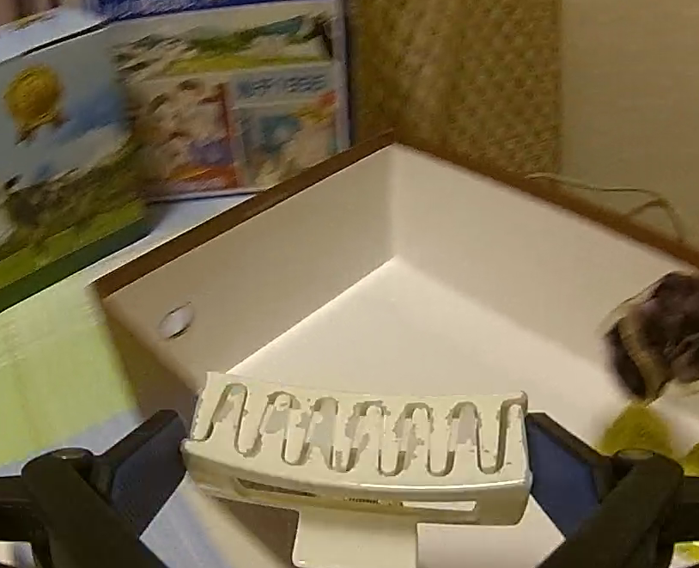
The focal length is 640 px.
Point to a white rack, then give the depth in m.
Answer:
(362, 452), 0.131 m

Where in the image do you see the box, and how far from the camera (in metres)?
(414, 203), 0.473 metres

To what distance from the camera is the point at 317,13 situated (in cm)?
50.8

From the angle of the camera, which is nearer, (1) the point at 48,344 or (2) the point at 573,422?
(2) the point at 573,422

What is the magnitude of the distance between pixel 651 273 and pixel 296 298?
238mm

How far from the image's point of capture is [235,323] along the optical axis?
414mm

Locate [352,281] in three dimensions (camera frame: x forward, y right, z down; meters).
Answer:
(0.491, 0.002, -0.002)

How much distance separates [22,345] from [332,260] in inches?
9.90

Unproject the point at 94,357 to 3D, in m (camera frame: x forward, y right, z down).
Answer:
(0.443, -0.186, 0.055)

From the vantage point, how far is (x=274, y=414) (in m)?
0.138

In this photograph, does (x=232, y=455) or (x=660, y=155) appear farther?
(x=660, y=155)

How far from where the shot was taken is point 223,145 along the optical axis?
57.5cm

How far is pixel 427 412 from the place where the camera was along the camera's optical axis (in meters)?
0.137

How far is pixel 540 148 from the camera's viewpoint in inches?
37.13

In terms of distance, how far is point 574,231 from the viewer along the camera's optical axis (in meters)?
0.382

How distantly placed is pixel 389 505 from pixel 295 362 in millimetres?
311

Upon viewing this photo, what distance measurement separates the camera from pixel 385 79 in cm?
71.0

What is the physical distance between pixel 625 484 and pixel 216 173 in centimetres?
54.7
